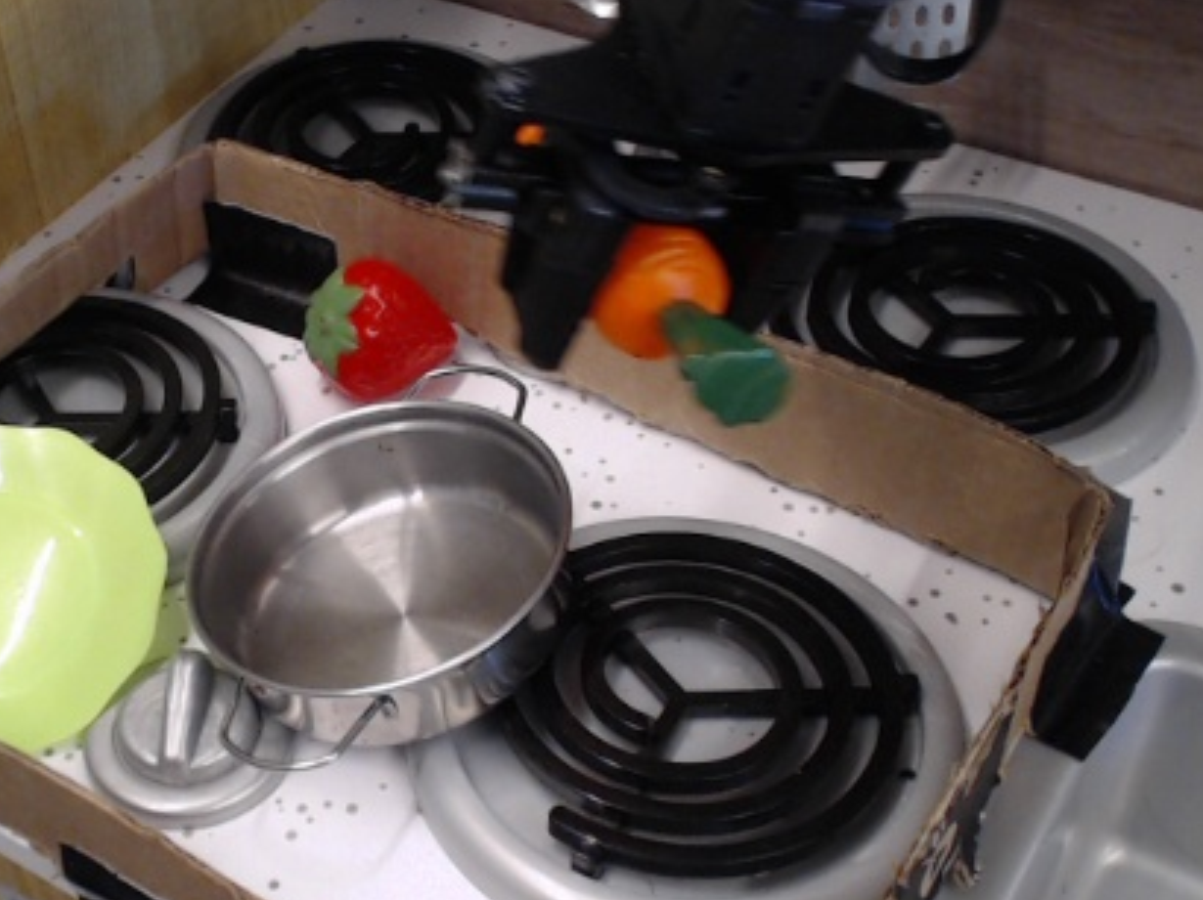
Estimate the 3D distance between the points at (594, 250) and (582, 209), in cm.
1.2
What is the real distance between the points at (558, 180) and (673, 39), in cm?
3.4
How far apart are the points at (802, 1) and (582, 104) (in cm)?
4.4
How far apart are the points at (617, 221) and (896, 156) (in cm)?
5.9
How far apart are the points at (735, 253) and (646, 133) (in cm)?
5.7
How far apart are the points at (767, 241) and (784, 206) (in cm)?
0.8
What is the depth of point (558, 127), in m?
0.349
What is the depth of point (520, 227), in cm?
38.0
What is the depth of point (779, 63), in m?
0.326
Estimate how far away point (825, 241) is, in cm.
36.4
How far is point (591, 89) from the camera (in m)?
0.339
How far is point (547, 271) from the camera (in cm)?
35.8
